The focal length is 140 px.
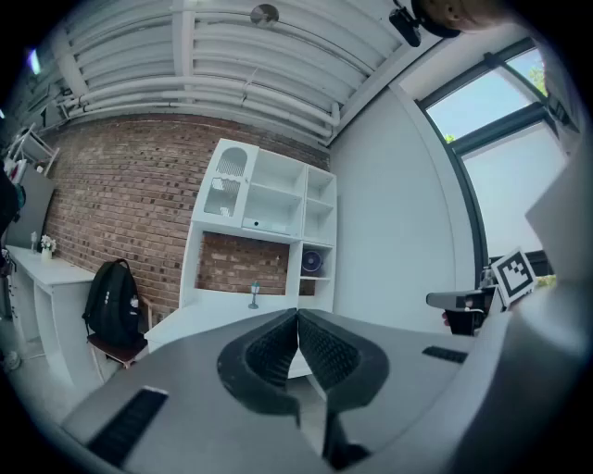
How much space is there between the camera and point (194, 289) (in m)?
0.846

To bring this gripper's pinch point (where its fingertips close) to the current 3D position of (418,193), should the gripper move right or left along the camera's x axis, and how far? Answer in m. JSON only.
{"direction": "right", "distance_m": 0.755}

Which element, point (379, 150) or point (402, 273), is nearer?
point (402, 273)

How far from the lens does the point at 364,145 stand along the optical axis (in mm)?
1176

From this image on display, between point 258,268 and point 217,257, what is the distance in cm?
35.2

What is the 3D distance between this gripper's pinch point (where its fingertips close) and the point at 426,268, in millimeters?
882

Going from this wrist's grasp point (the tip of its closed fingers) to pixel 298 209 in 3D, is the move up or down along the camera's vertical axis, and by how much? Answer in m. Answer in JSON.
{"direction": "up", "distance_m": 0.267}

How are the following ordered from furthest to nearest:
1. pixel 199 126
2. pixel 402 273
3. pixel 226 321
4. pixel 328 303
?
pixel 199 126, pixel 328 303, pixel 402 273, pixel 226 321

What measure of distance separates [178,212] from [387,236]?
1639 mm

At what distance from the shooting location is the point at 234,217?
2.673 ft

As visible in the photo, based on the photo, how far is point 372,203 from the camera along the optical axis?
1.038 m

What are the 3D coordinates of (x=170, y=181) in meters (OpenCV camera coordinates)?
(-1.123, -0.495, 0.952)

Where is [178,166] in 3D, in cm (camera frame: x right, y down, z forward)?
(-110.7, -66.7, 99.4)

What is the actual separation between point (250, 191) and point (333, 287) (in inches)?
38.10

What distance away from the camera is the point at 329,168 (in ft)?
5.638

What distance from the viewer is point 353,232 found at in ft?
3.934

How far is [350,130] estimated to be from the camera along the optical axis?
4.556 ft

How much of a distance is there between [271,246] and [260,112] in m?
1.460

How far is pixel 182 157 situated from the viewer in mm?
1015

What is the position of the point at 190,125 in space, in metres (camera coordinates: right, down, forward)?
(-1.183, -1.246, 1.078)

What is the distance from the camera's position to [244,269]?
1.095m

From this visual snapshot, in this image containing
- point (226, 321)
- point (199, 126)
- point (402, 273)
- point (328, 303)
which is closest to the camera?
point (226, 321)

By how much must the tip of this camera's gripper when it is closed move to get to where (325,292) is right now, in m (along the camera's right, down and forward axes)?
(0.221, 0.385, 0.954)

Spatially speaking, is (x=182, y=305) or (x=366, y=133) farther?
(x=366, y=133)

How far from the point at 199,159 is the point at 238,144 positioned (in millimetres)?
530

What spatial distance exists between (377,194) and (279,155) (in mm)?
848

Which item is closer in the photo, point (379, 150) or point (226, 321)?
point (226, 321)
